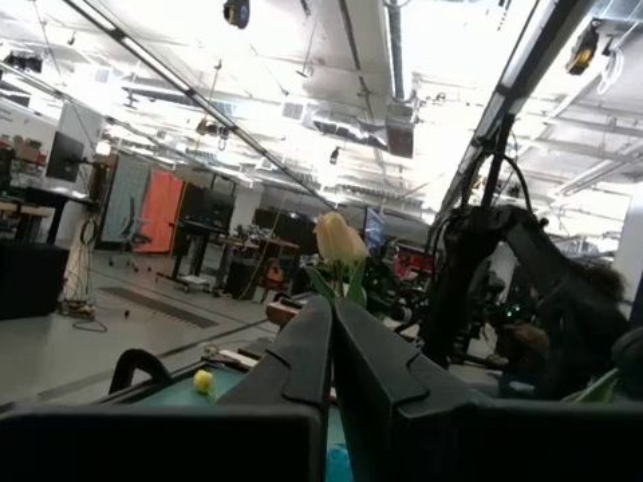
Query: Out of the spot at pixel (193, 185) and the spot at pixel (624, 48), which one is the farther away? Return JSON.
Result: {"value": "spot at pixel (193, 185)"}
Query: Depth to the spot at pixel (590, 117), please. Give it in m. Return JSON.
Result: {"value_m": 3.99}
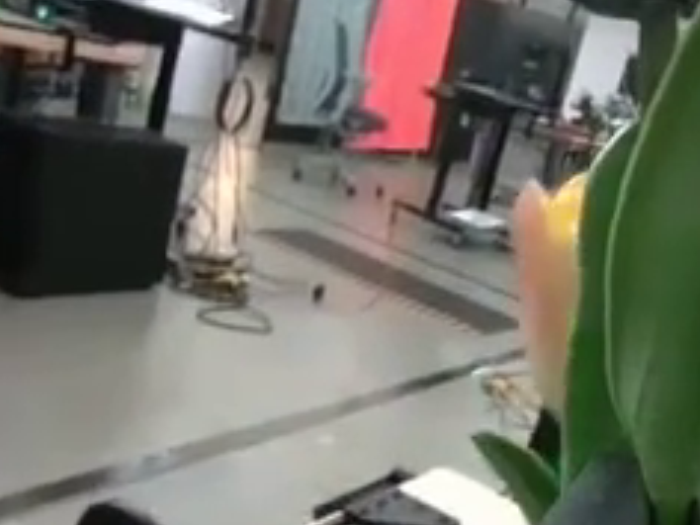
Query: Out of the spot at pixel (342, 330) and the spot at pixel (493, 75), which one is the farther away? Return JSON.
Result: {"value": "spot at pixel (493, 75)"}
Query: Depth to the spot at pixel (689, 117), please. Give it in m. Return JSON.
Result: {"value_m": 0.09}
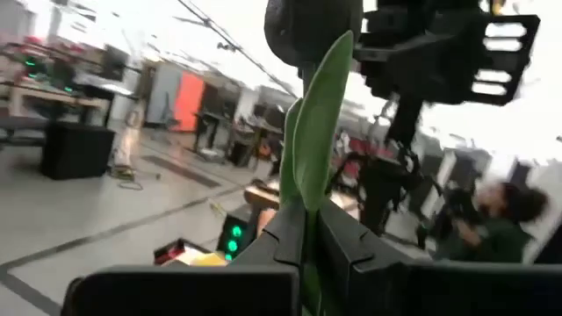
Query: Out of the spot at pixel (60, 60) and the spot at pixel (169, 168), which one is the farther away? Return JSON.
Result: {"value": "spot at pixel (169, 168)"}
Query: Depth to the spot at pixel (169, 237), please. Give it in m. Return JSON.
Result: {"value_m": 2.43}
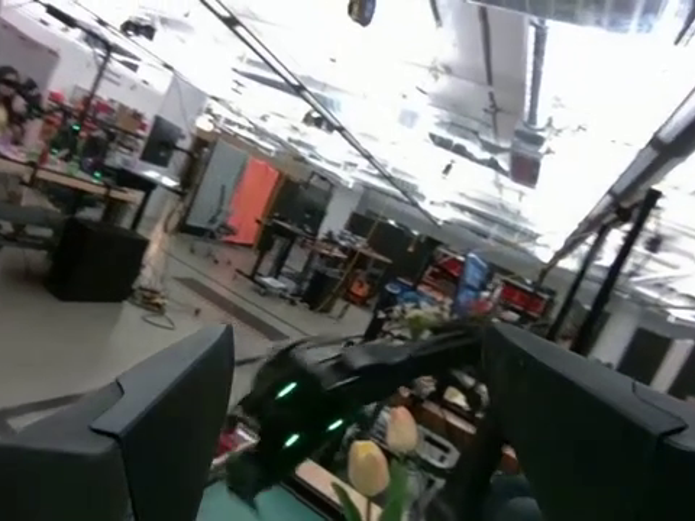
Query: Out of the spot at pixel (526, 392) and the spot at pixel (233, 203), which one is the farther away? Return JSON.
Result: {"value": "spot at pixel (233, 203)"}
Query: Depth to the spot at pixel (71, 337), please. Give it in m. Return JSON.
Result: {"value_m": 2.68}
